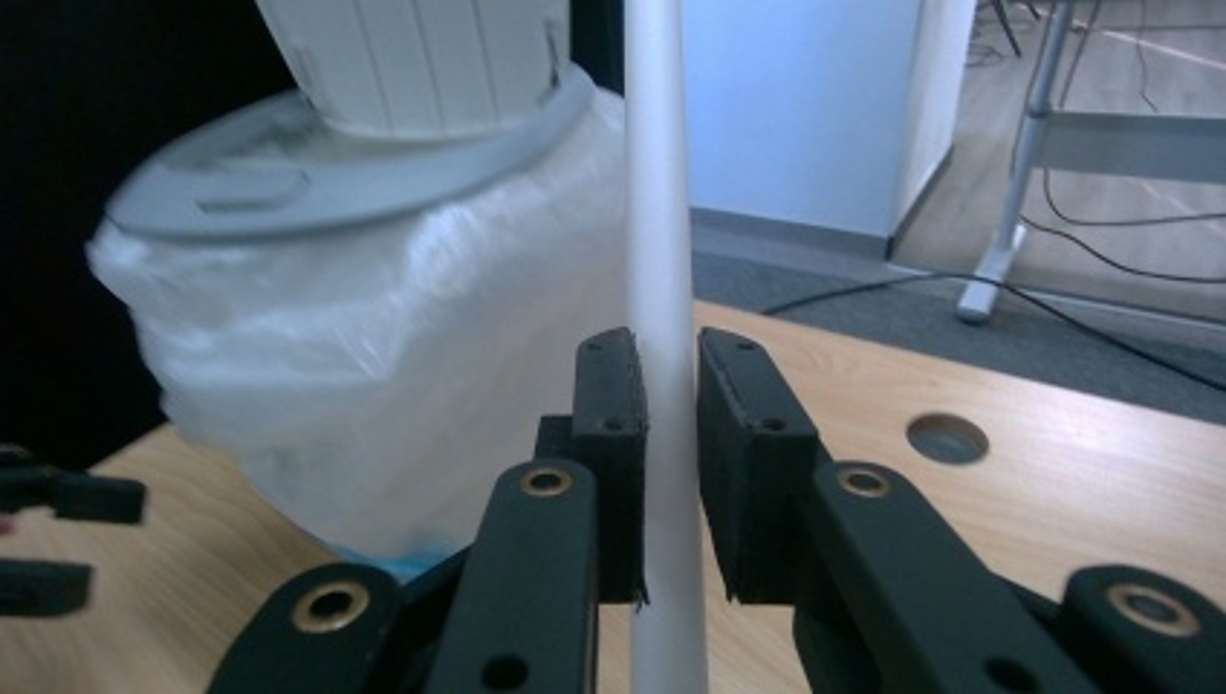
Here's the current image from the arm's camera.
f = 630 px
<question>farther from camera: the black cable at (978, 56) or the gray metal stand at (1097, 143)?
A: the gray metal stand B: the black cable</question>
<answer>B</answer>
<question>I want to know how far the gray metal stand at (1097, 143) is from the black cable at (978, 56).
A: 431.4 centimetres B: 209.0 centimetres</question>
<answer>B</answer>
